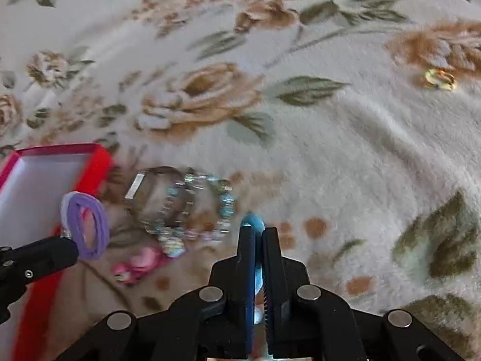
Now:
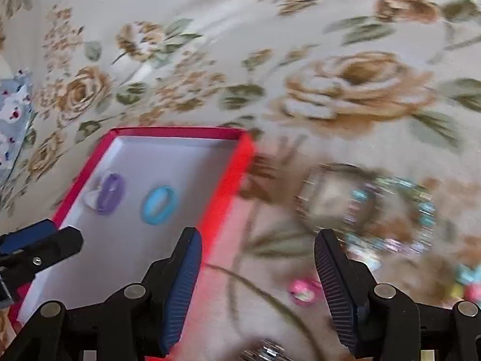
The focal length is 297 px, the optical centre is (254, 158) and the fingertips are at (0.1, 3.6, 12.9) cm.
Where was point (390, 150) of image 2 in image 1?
[206, 151]
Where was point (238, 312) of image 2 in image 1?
[86, 295]
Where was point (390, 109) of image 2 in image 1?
[215, 114]
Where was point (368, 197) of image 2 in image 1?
[179, 193]
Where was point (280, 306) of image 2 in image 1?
[114, 288]
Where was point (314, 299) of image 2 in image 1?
[135, 281]
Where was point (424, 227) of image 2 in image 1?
[224, 217]
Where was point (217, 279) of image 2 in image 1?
[76, 270]
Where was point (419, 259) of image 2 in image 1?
[219, 246]
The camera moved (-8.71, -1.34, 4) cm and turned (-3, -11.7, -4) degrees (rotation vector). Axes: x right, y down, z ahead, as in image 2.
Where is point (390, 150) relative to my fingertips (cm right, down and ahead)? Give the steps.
In image 1: (206, 151)
Lens distortion: too large to triangulate
Estimated depth ≈ 19.9 cm
Right of the camera ≈ 9.9 cm
Down from the camera ≈ -0.6 cm
Offset = (right, down, depth) - fingertips = (9.9, -0.6, 19.9) - (0.1, 3.6, 12.9) = (9.8, -4.2, 7.0) cm
Between the fingers? no
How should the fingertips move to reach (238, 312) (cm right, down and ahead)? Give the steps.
In image 1: (86, 295)
Lens distortion: too large to triangulate
Estimated depth ≈ 17.7 cm
Right of the camera ≈ -1.0 cm
Down from the camera ≈ 10.1 cm
Offset = (right, down, depth) - fingertips = (-1.0, 10.1, 17.7) - (0.1, 3.6, 12.9) = (-1.1, 6.5, 4.8) cm
Between the fingers? no
